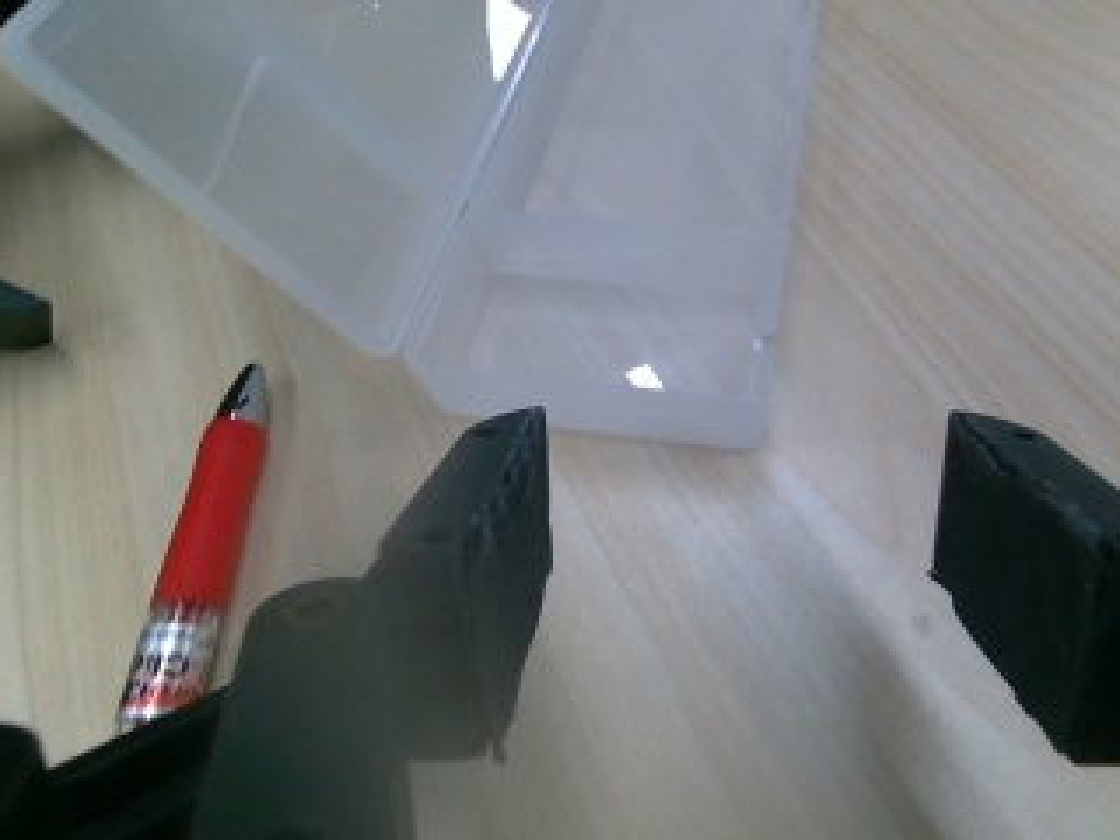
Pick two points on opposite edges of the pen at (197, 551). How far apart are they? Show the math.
Real size ≈ 1.3 cm
Edge pixels: (168, 543), (235, 563)
Apparent size = sqrt((235 - 168)^2 + (563 - 543)^2) = 70 px
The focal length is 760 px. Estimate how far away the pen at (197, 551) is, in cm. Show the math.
Depth = focal length * real size / apparent size = 760 * 1.3 / 70 = 14.1 cm
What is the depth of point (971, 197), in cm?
18.8
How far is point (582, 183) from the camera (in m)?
0.201
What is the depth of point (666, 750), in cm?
12.7
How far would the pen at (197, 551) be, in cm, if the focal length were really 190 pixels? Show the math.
Depth = focal length * real size / apparent size = 190 * 1.3 / 70 = 3.5 cm
